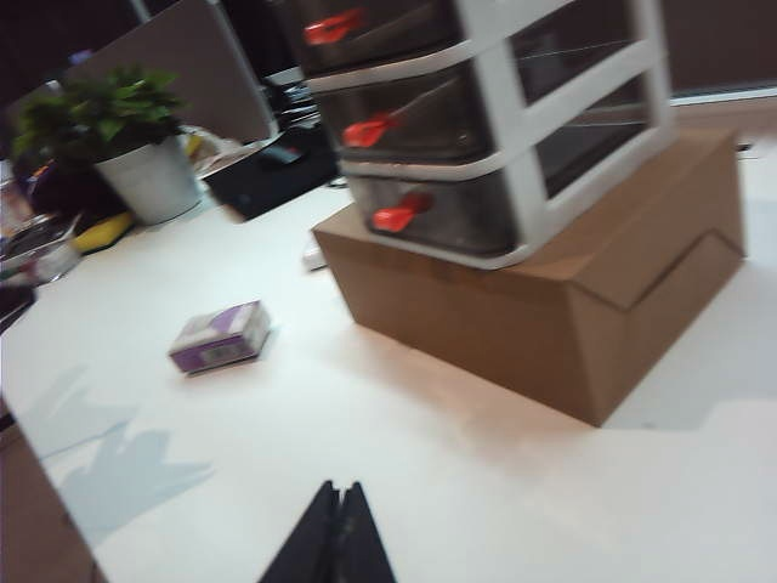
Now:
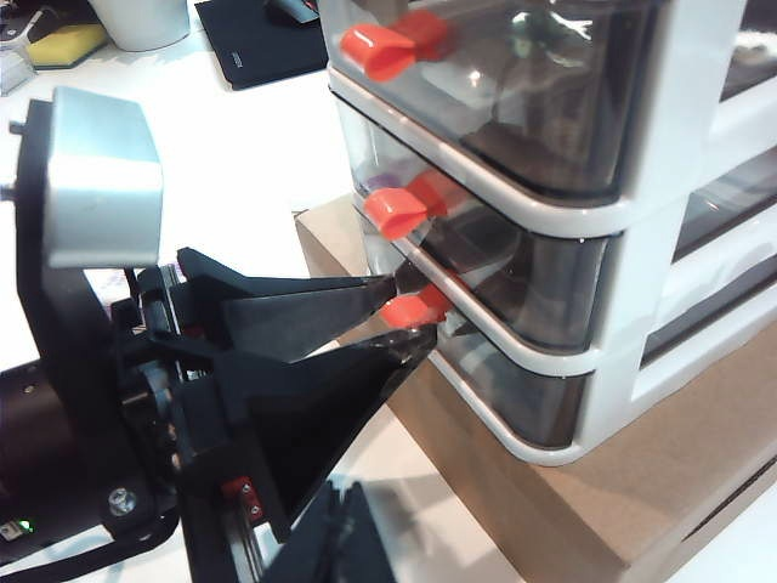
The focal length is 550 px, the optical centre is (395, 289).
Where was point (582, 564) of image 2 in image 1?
[555, 326]
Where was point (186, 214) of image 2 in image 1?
[227, 298]
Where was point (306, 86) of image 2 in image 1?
[306, 200]
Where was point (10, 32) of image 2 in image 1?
[58, 233]
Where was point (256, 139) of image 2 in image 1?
[272, 241]
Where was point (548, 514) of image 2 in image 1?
[523, 303]
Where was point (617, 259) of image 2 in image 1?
[481, 77]
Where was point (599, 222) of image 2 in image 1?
[460, 53]
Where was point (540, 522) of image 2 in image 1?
[524, 320]
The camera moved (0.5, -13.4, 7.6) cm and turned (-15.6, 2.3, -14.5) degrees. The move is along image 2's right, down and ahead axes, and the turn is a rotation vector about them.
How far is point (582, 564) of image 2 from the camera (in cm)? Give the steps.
Match in image 1: (555, 326)
Lens distortion: small
With the camera's turn undone = (555, 326) rotated by (15.6, -2.3, 14.5) degrees = (537, 213)
Parallax in y = 213 - 564 = -351 px
Pixels from centre = 213 - 289 = -76 px
Depth = (focal length * move down - pixels from centre * move ahead) / parallax = (550 * (-13.4) - (-76) * 7.6) / (-351) = (-7370 - (-577.6)) / (-351) = -6792.4 / (-351) = 19.4 cm
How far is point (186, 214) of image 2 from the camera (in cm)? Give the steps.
Match in image 1: (227, 298)
Lens distortion: small
With the camera's turn undone = (227, 298) rotated by (15.6, -2.3, 14.5) degrees = (217, 97)
Parallax in y = 97 - 214 = -117 px
Pixels from centre = 97 - 289 = -192 px
Depth = (focal length * move down - pixels from centre * move ahead) / parallax = (550 * (-13.4) - (-192) * 7.6) / (-117) = (-7370 - (-1459.2)) / (-117) = -5910.8 / (-117) = 50.5 cm
